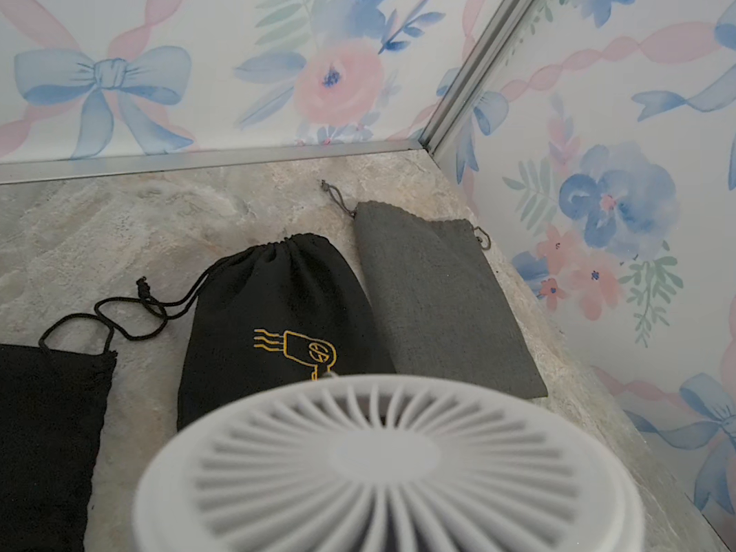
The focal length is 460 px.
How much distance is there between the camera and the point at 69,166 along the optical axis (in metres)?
0.444

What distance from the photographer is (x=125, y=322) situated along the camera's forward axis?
0.381 metres

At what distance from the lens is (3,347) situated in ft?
1.053

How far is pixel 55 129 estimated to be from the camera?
432 millimetres

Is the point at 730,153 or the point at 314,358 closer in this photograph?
the point at 314,358

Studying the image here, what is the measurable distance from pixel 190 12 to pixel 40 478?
364 millimetres

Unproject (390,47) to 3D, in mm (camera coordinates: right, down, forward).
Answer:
(29, -275, 586)

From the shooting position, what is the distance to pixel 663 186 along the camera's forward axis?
1.853ft

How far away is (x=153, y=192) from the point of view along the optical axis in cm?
46.5

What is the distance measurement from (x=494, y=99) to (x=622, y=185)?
0.228 m

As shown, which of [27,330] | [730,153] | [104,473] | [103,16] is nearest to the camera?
[104,473]

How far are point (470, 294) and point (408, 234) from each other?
0.331 feet

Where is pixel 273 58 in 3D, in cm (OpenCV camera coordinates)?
(-10.2, -22.3, 50.3)

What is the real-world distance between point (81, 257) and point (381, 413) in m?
0.388

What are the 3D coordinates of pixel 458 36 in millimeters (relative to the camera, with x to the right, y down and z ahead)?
(129, -318, 643)

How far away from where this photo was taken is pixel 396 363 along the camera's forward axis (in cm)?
46.0

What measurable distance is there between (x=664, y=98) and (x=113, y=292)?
24.67 inches

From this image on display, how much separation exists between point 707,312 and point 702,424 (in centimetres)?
14.6

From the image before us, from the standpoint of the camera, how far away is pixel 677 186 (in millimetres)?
554

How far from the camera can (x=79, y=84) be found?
1.357 feet

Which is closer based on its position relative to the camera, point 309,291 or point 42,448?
point 42,448

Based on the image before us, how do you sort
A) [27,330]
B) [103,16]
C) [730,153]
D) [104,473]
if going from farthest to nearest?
[730,153], [103,16], [27,330], [104,473]

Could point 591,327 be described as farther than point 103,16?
Yes
